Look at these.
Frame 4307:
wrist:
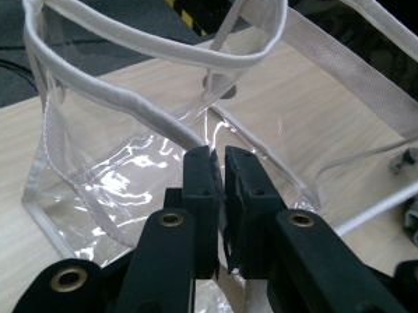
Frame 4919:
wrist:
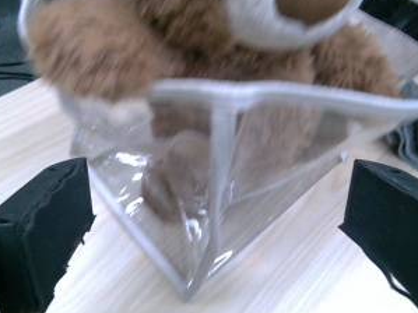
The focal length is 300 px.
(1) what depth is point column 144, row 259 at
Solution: 28.7 centimetres.
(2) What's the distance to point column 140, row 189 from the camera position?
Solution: 32.6 centimetres.
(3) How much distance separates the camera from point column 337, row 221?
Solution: 33.1 centimetres.
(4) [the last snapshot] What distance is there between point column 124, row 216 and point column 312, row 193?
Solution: 20.6 centimetres.
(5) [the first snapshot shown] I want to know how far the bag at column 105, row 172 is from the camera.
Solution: 31.2 centimetres.
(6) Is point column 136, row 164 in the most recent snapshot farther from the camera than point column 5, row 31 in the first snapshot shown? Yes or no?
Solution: No.
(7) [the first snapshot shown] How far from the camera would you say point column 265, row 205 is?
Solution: 7.8 centimetres.
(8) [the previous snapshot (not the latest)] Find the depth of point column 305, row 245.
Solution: 6.3 centimetres.
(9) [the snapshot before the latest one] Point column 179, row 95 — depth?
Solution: 40.1 centimetres.
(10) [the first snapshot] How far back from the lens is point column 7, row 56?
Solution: 113.0 centimetres.
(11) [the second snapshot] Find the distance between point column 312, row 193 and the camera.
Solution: 34.5 centimetres.
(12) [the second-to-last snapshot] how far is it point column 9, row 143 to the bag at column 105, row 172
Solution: 10.4 centimetres.
